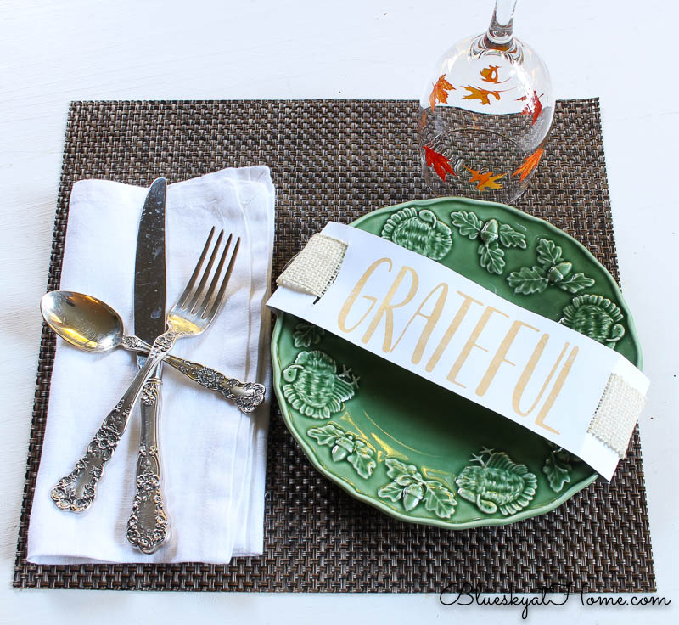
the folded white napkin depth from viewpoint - 59.1cm
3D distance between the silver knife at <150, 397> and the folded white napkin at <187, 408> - 2.3cm
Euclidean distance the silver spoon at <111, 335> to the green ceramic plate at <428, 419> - 20.3cm
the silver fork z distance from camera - 60.2cm
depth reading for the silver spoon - 60.2cm
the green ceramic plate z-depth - 59.0cm
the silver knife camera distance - 58.6cm
